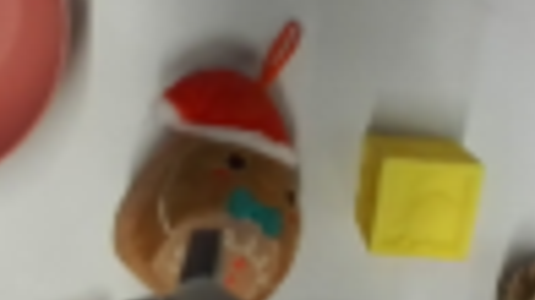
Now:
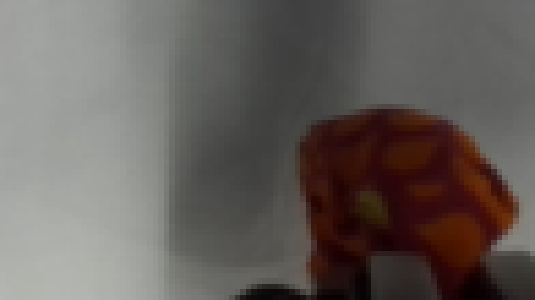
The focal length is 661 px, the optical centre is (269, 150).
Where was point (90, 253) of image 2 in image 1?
out of view
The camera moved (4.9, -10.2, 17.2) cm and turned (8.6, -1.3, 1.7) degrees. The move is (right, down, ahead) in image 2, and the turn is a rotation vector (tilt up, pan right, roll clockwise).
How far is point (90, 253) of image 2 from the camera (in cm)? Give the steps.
In image 1: out of view, so can't triangulate
Depth by eye ≈ 20.4 cm
